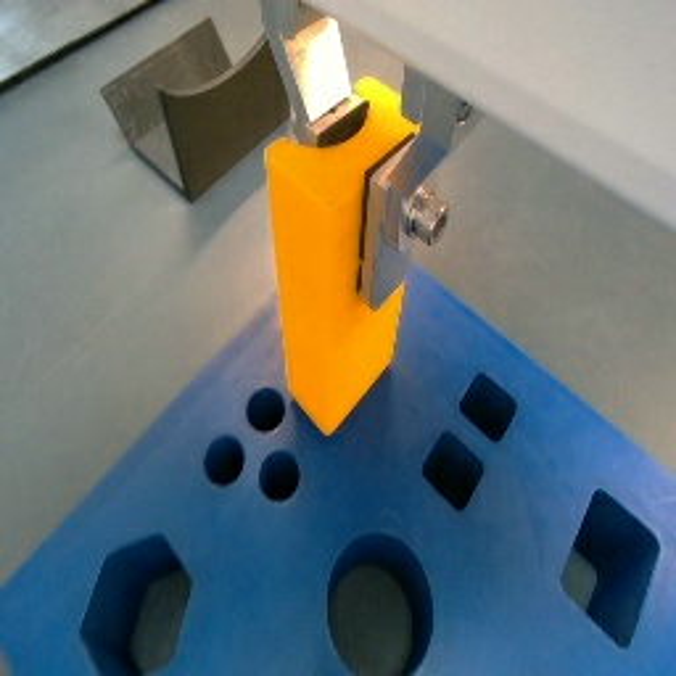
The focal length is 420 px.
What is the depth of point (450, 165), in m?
0.360
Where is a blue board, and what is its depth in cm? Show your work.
Location: (468, 473)
Opposite edges: (112, 472), (666, 472)
Span in pixels = 666 − 112 = 554 px
True span ≈ 25.7 cm
Depth = focal length × true span / span in pixels = 420 × 25.7 / 554 = 19.5 cm
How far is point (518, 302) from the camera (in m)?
0.297
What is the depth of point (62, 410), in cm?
25.8
